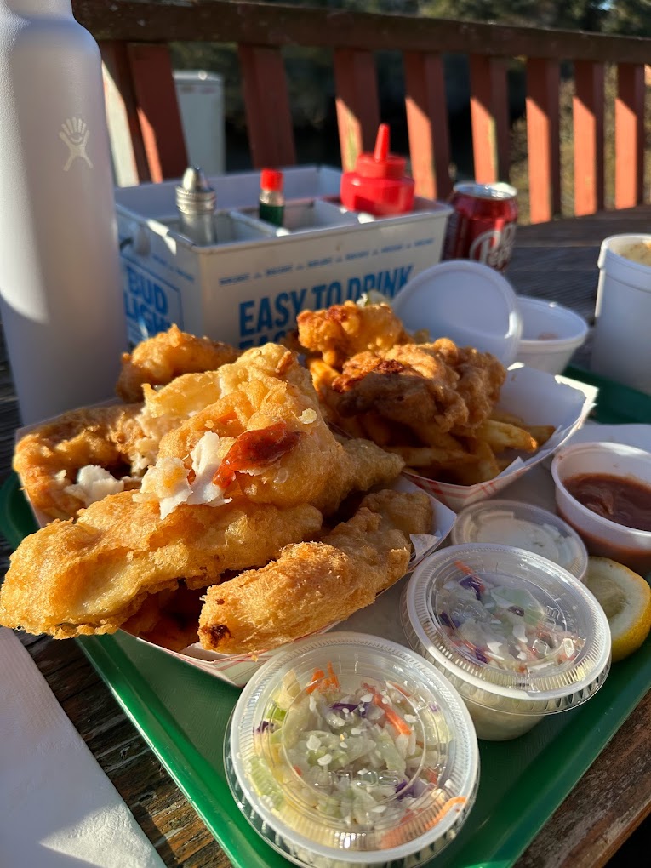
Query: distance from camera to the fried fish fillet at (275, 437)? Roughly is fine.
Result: 13 in.
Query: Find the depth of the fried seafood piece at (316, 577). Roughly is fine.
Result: 12 in.
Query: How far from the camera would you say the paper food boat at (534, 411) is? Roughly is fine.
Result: 19 in.
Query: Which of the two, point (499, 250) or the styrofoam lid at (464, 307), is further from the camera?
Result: Point (499, 250).
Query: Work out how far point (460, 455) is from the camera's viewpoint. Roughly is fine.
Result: 17 in.
